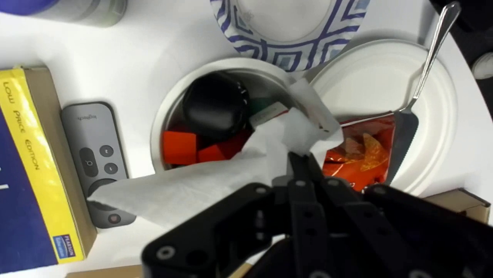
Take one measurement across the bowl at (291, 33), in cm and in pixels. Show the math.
Real span ≈ 12.1 cm
Edges: (225, 35), (353, 35)
Span in the image = 353 - 225 = 128 px
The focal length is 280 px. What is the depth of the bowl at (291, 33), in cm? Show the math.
Distance from the camera = focal length × real span / span in the image = 280 × 12.1 / 128 = 26.5 cm
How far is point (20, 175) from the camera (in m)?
0.24
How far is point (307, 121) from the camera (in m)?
0.18
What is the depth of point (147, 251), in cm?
8.5
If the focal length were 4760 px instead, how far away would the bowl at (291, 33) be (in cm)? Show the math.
Distance from the camera = focal length × real span / span in the image = 4760 × 12.1 / 128 = 450.0 cm
